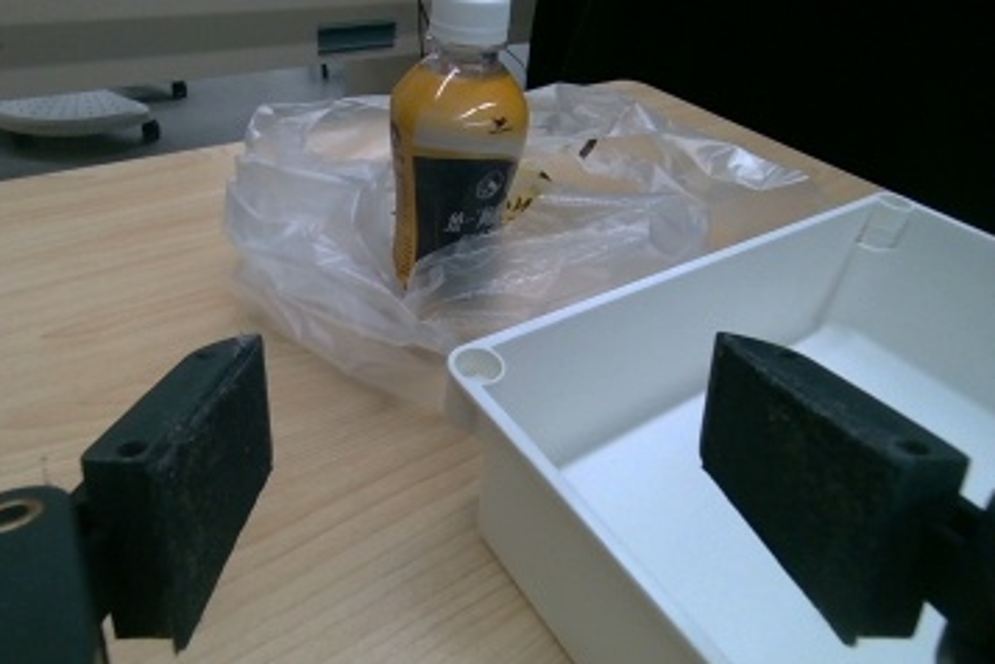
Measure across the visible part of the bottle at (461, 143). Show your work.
Physical size ~ 5.5 cm
Opposite edges: (391, 143), (525, 143)
Size in pixels = 525 - 391 = 134 px
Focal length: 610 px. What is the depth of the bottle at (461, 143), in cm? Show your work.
Distance from the camera = focal length * physical size / size in pixels = 610 * 5.5 / 134 = 25.0 cm
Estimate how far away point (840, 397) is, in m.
0.08
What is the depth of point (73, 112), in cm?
162.2
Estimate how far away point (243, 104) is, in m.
2.04
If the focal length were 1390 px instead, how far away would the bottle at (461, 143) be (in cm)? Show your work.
Distance from the camera = focal length * physical size / size in pixels = 1390 * 5.5 / 134 = 57.1 cm
